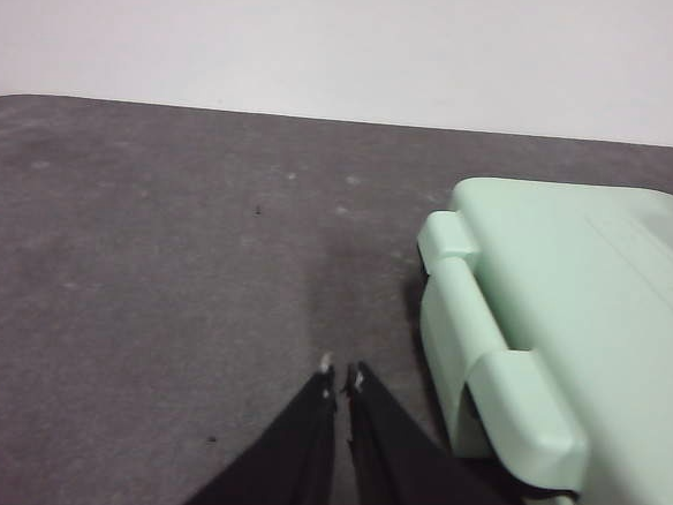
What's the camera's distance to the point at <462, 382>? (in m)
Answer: ~0.230 metres
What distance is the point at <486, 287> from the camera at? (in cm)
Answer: ~27.1 centimetres
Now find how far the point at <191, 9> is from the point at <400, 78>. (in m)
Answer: ~0.267 metres
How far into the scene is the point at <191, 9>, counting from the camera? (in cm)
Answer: ~62.5 centimetres
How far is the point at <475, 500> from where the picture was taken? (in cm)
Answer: ~7.0 centimetres
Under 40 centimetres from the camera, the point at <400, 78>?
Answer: no
